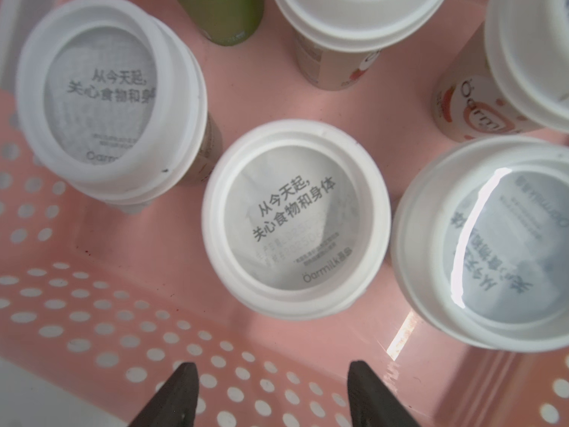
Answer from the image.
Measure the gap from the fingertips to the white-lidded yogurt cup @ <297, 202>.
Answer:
59 millimetres
